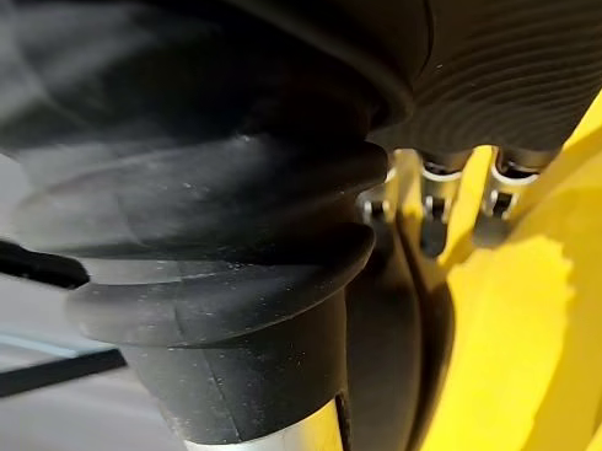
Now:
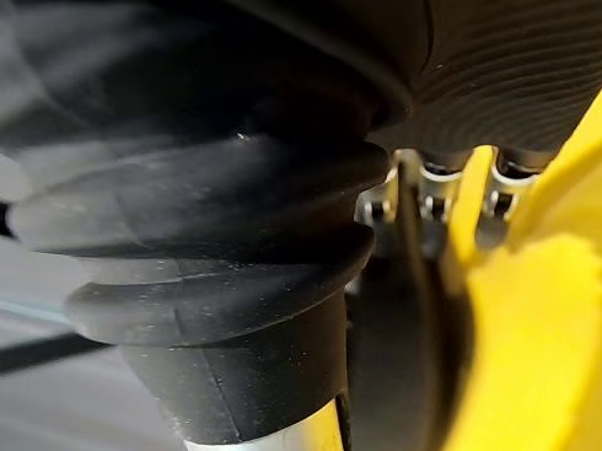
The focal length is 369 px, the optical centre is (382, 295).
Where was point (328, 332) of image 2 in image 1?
on the gripper
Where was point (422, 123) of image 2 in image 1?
on the gripper
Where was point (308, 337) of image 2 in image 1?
on the gripper
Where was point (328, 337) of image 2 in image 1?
on the gripper
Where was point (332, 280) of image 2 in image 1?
on the gripper
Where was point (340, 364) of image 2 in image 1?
on the gripper
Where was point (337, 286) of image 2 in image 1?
on the gripper
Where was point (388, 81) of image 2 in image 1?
on the gripper
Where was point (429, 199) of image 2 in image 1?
on the gripper
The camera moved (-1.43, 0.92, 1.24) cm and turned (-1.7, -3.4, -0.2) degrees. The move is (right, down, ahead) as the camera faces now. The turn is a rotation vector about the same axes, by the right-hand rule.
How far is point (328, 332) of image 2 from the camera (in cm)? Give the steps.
Match in image 1: it moves with the camera, so can't triangulate
Estimated depth ~ 7.3 cm
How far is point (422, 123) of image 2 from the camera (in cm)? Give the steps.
Match in image 1: it moves with the camera, so can't triangulate
Estimated depth ~ 8.4 cm
